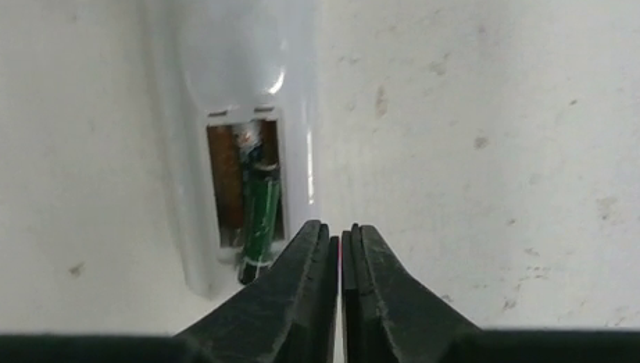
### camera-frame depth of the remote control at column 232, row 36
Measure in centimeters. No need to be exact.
17 cm

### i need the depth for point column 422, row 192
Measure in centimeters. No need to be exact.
23 cm

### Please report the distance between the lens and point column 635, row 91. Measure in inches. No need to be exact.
9 in

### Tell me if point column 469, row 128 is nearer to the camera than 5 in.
no

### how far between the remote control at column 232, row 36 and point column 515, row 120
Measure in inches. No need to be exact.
5 in

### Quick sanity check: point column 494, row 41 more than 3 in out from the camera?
yes

